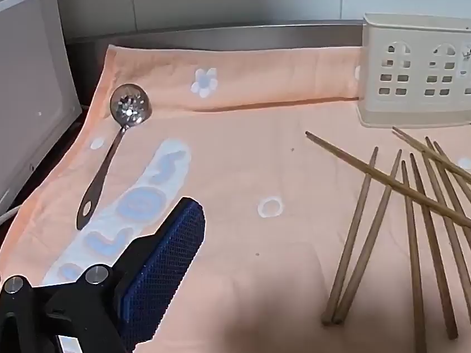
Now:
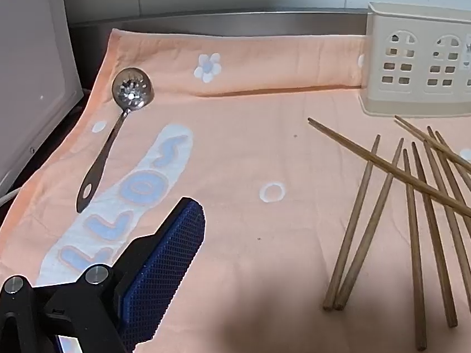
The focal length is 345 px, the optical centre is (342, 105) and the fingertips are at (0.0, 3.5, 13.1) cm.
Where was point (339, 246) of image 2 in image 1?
[338, 260]
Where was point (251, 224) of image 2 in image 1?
[249, 239]
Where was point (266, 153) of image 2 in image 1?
[263, 168]
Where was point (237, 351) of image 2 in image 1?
out of view
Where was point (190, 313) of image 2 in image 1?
[188, 328]
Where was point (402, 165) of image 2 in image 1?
[400, 176]
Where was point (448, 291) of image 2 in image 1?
[448, 303]
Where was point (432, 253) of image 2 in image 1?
[431, 265]
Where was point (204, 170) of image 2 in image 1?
[202, 185]
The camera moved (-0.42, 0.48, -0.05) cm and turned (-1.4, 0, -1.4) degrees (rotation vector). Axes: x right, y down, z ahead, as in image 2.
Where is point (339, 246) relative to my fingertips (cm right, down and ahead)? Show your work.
Same point in image 1: (338, 260)
Lens distortion: too large to triangulate
Depth: about 27.3 cm
Right of the camera: about -0.2 cm
Down from the camera: about 11.9 cm
From the fingertips = (right, down, depth) - fingertips = (-0.2, 11.9, 27.3) - (0.0, 3.5, 13.1) = (-0.2, 8.4, 14.2) cm
Would the fingertips close on that exact spot? no
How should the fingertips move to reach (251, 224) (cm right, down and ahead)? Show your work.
Same point in image 1: (249, 239)
Lens distortion: too large to triangulate
Depth: about 28.5 cm
Right of the camera: about -8.1 cm
Down from the camera: about 10.6 cm
From the fingertips = (right, down, depth) - fingertips = (-8.1, 10.6, 28.5) - (0.0, 3.5, 13.1) = (-8.1, 7.1, 15.4) cm
Would the fingertips close on that exact spot? no
